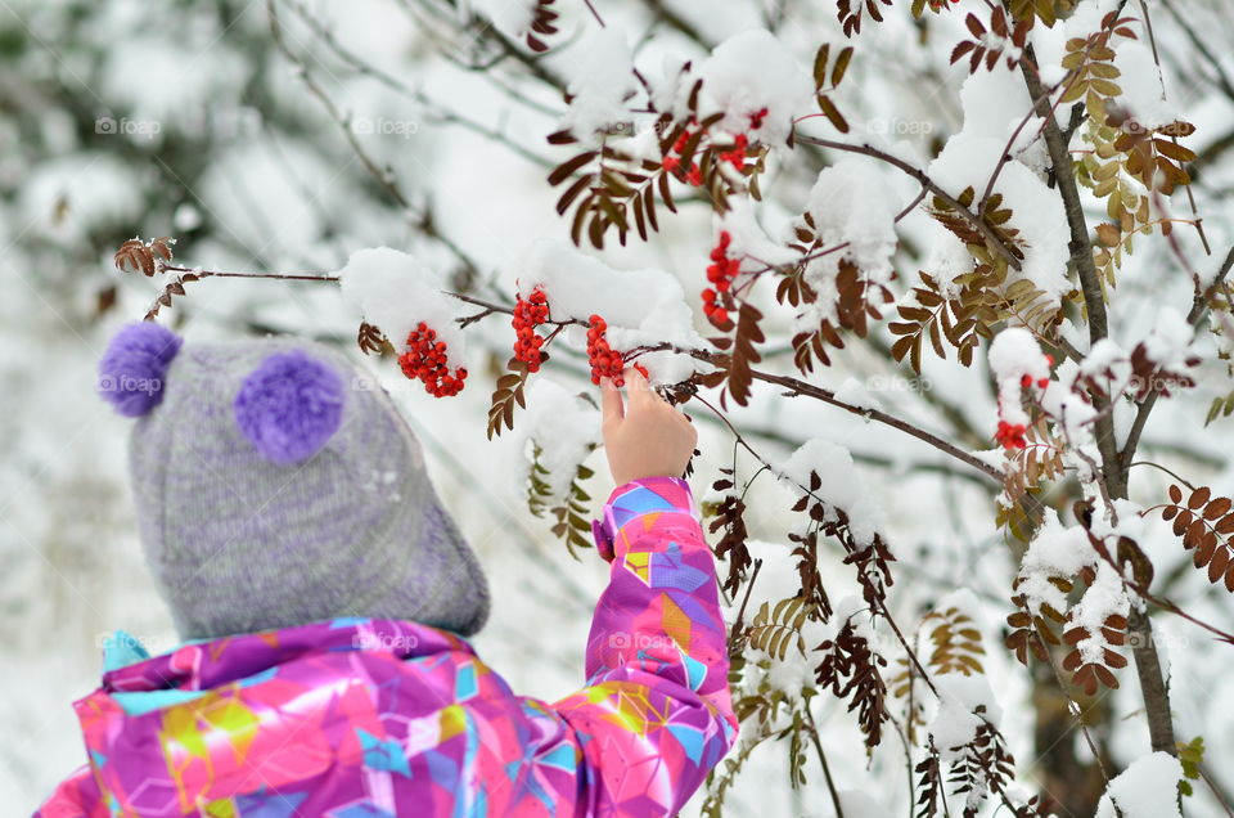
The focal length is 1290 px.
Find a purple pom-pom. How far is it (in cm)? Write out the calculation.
Location: (289, 407)
Endpoints: (261, 453), (318, 360)
Size in pixels = sqrt((318 - 261)**2 + (453 - 360)**2) = 109 px
True size ~ 6.5 cm
Distance = focal length * true size / size in pixels = 1290 * 6.5 / 109 = 76.9 cm
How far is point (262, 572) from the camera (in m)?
0.792
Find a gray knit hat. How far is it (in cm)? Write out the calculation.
Location: (280, 489)
Endpoints: (99, 365), (481, 624)
Size in pixels = sqrt((481 - 99)**2 + (624 - 365)**2) = 462 px
True size ~ 28.5 cm
Distance = focal length * true size / size in pixels = 1290 * 28.5 / 462 = 79.6 cm
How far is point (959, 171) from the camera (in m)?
0.973
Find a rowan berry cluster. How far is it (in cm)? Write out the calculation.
Location: (720, 281)
Endpoints: (715, 324), (726, 230)
Size in pixels = sqrt((726 - 715)**2 + (324 - 230)**2) = 95 px
True size ~ 5.8 cm
Distance = focal length * true size / size in pixels = 1290 * 5.8 / 95 = 78.8 cm
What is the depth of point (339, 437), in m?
0.802
